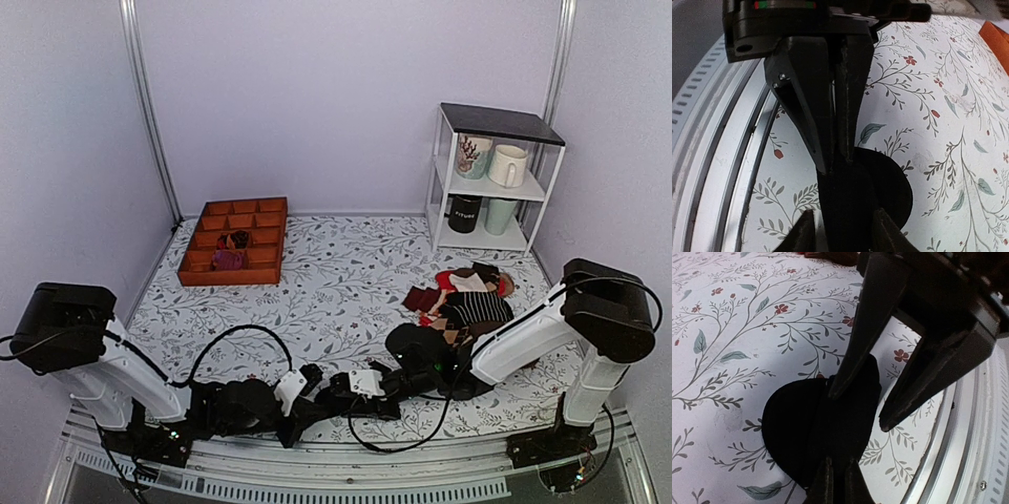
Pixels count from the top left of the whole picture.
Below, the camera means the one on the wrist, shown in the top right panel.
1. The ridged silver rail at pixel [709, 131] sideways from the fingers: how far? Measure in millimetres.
Left by 118 millimetres.
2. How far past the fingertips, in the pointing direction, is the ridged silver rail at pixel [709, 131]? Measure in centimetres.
About 5.2 centimetres.
